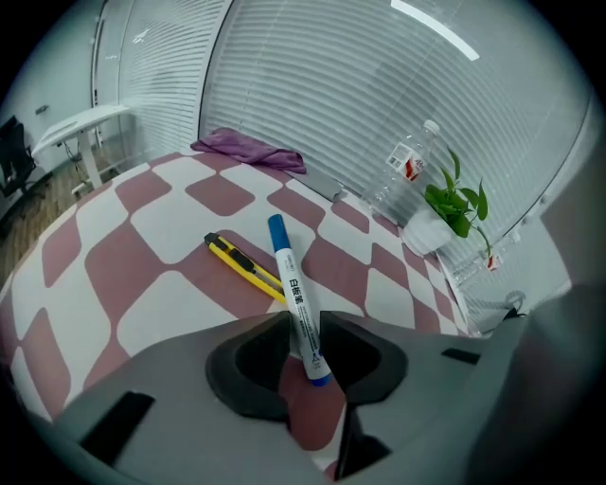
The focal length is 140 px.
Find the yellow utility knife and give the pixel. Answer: <241, 264>
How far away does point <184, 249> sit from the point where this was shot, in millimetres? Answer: Approximately 106 millimeters.
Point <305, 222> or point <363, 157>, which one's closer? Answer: Point <305, 222>.
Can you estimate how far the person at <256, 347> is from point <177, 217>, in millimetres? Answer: Person not found.
